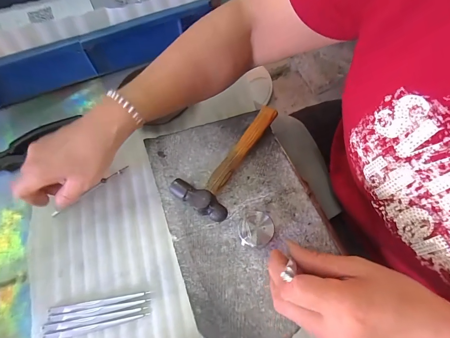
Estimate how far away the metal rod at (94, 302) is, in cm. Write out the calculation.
Edge pixels: (48, 311), (148, 294)
Real size parallel to the image plane ≈ 11.1 cm
Size in pixels = √((148 - 48)² + (311 - 294)²) = 101 px
Focal length ≈ 270 px
Distance from the camera = focal length · real size / size in pixels = 270 · 11.1 / 101 = 29.7 cm
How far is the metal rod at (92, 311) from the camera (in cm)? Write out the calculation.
Edge pixels: (48, 320), (150, 300)
Real size parallel to the image plane ≈ 11.1 cm
Size in pixels = √((150 - 48)² + (320 - 300)²) = 104 px
Distance from the camera = focal length · real size / size in pixels = 270 · 11.1 / 104 = 28.8 cm
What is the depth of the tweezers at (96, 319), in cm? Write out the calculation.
Edge pixels: (42, 329), (149, 308)
Real size parallel to the image plane ≈ 11.6 cm
Size in pixels = √((149 - 42)² + (329 - 308)²) = 109 px
Distance from the camera = focal length · real size / size in pixels = 270 · 11.6 / 109 = 28.7 cm
